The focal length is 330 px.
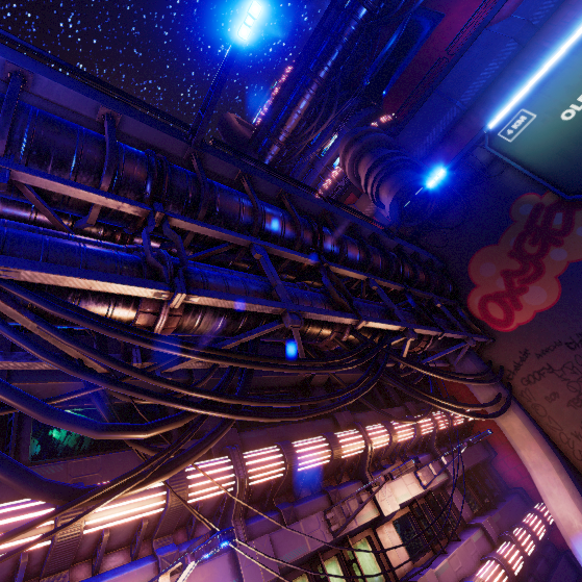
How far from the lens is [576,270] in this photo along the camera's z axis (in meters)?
14.3

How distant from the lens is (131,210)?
621 centimetres

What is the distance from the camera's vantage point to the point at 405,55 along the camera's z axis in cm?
3489

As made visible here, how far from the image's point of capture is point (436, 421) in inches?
584

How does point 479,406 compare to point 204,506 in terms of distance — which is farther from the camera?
point 479,406

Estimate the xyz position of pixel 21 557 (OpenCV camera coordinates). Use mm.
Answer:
(-4074, 4003, 5083)

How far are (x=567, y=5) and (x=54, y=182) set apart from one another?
2585cm

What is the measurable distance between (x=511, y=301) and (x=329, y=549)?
43.0 ft

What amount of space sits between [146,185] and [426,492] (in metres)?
13.6

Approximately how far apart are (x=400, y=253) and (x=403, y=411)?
704cm

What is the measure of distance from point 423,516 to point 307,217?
35.0ft

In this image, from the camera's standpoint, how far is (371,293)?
13.2 metres

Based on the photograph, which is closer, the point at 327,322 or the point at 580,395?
the point at 327,322

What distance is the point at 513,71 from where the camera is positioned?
745 inches

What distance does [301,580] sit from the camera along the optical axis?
8307mm

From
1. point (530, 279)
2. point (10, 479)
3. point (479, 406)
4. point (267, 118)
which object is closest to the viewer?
point (10, 479)

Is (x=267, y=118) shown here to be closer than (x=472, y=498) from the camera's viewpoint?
No

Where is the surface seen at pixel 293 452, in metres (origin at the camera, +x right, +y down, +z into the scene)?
(0.04, 4.24, 9.01)

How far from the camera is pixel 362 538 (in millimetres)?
10050

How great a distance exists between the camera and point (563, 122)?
14.7 meters

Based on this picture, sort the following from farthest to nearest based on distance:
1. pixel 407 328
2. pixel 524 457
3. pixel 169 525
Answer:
pixel 524 457 > pixel 407 328 > pixel 169 525

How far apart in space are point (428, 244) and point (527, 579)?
553 inches

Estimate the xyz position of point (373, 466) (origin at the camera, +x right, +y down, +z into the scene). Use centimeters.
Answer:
(288, 616, 1210)
